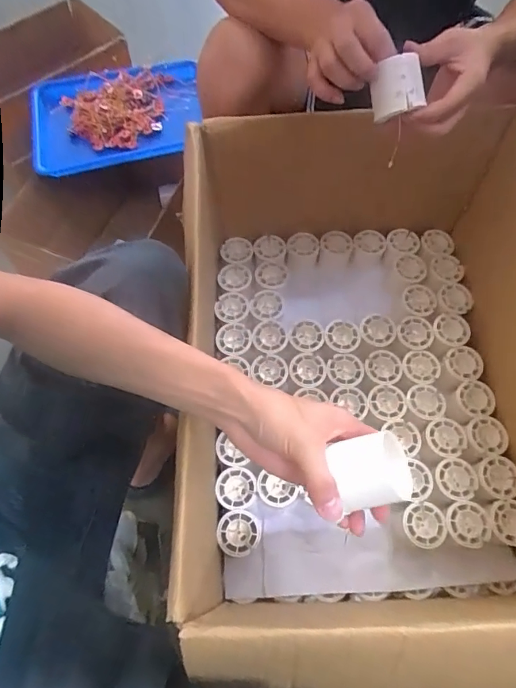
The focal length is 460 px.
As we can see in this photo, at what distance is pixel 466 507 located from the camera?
59.5 centimetres

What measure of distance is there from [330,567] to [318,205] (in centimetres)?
54.7

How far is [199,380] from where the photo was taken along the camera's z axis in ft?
1.231

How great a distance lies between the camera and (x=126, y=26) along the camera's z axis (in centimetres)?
95.8

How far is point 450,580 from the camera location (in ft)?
1.926

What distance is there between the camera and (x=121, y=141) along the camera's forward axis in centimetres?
85.6

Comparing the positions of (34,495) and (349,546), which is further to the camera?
(349,546)

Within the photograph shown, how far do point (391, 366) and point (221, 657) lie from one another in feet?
1.497

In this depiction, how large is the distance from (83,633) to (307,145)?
637 mm

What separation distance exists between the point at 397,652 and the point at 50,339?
382mm

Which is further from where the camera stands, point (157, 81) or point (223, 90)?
point (157, 81)

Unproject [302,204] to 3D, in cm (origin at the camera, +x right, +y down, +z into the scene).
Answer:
(7.4, -23.1, 76.0)

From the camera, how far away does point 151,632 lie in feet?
1.426

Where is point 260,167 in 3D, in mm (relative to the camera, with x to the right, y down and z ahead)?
(4, -264, 688)

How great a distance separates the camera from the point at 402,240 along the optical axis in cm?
79.8

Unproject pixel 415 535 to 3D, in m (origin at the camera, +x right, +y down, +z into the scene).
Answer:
(0.199, 0.242, 0.581)

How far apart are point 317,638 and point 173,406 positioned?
0.678 ft

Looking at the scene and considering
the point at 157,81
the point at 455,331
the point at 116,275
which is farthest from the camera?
the point at 157,81

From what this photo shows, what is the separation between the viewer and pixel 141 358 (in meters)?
0.389

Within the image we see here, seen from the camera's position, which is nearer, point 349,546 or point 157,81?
point 349,546

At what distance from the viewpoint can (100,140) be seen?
85.8 centimetres

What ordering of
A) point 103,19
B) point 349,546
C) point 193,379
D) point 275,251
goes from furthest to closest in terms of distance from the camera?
point 103,19 > point 275,251 > point 349,546 > point 193,379

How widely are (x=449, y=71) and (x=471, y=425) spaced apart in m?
0.445
